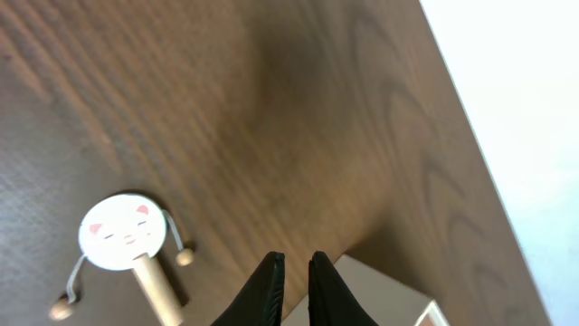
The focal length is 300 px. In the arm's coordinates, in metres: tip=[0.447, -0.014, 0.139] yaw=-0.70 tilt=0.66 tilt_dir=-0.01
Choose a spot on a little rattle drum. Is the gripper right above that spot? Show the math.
Little rattle drum: at (123, 225)
Where the gripper would land: (188, 197)
Offset right in the picture ≈ -0.044 m
Offset up in the picture ≈ -0.015 m
Picture right, in the arm's axes = (cos(yaw), sin(yaw)) = (cos(-0.70), sin(-0.70)) = (0.765, -0.644)
Picture up, in the arm's axes = (-sin(yaw), cos(yaw)) = (0.644, 0.765)
Move = offset right × picture right + offset up × picture up = -0.044 × (0.765, -0.644) + (-0.015) × (0.644, 0.765) = (-0.043, 0.017) m
New position = tip + move = (0.447, -0.014) + (-0.043, 0.017) = (0.404, 0.003) m
Distance to move = √((-0.043)² + 0.017²) = 0.046 m
Lined up (within 0.02 m)? 0.046 ≥ 0.02, so no
